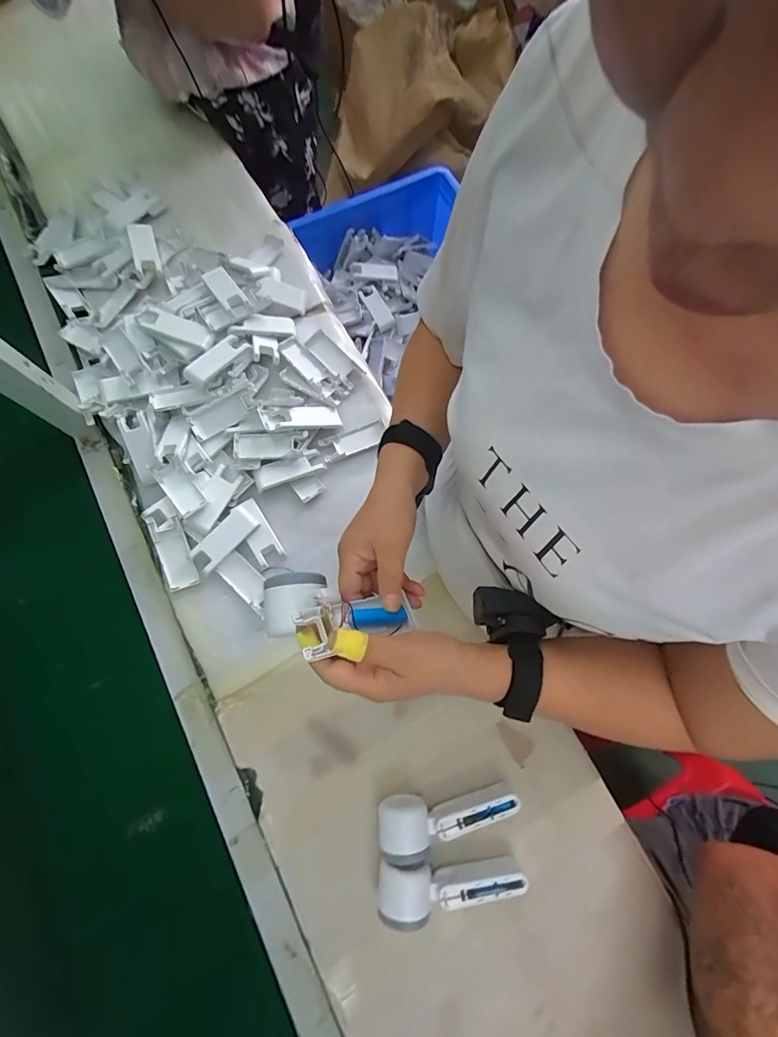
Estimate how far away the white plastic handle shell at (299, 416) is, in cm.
64.6
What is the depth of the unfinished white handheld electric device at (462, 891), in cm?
49.2
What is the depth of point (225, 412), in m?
0.612
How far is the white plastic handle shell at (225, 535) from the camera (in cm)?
60.6
